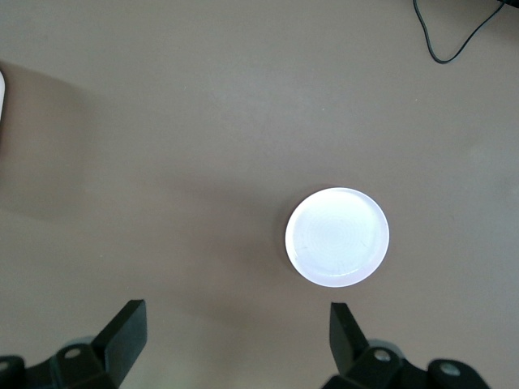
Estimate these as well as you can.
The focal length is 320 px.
The true width of the white plate near column 337, row 230 is 18.5 centimeters.
